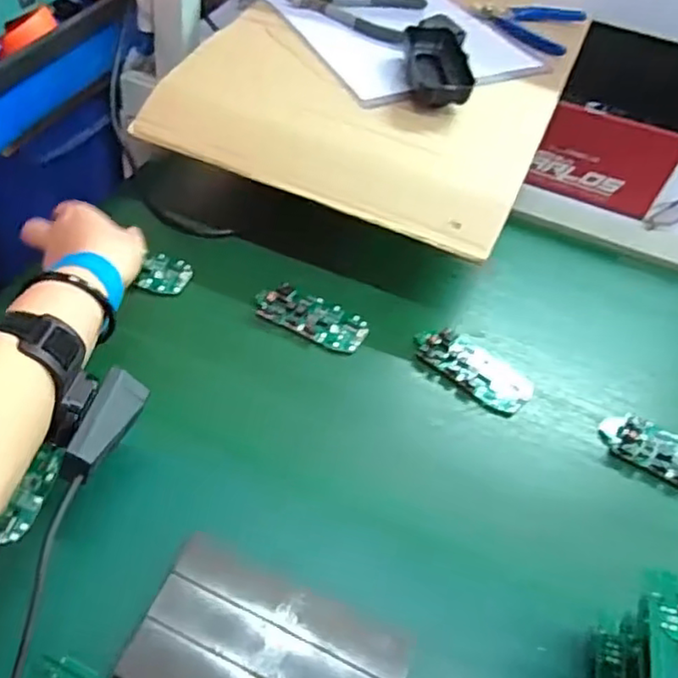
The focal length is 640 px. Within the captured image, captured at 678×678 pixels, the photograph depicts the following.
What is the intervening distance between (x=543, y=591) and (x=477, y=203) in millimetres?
301

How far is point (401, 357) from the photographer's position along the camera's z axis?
541mm

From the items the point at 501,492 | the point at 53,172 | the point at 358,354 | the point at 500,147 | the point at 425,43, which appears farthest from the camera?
the point at 53,172

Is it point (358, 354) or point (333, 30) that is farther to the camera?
point (333, 30)

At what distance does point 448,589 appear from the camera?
0.42 meters

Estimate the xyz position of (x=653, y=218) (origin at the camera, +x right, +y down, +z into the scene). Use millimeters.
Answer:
(313, -119, 715)

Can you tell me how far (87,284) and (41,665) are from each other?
0.23 m

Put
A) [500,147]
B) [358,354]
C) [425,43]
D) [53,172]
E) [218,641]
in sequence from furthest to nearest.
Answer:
1. [53,172]
2. [425,43]
3. [500,147]
4. [358,354]
5. [218,641]

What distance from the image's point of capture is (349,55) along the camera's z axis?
0.66 meters

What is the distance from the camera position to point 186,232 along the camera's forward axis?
1.976ft

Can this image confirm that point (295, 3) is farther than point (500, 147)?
Yes

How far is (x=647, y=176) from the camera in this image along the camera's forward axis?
692 mm

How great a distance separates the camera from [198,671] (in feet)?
1.10

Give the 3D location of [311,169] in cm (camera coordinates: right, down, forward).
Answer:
(-2.7, -14.3, 55.8)

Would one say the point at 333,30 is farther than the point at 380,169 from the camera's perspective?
Yes

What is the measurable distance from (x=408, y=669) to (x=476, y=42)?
1.983 feet

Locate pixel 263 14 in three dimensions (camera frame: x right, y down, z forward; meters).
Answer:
(-0.085, -0.338, 0.695)

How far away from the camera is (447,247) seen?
53.9 cm

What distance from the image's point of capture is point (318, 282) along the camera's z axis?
58.5cm

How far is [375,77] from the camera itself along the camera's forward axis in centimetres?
63.9

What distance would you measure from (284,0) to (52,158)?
0.33 m

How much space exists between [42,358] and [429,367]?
31.0 cm

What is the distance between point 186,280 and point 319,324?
4.91 inches
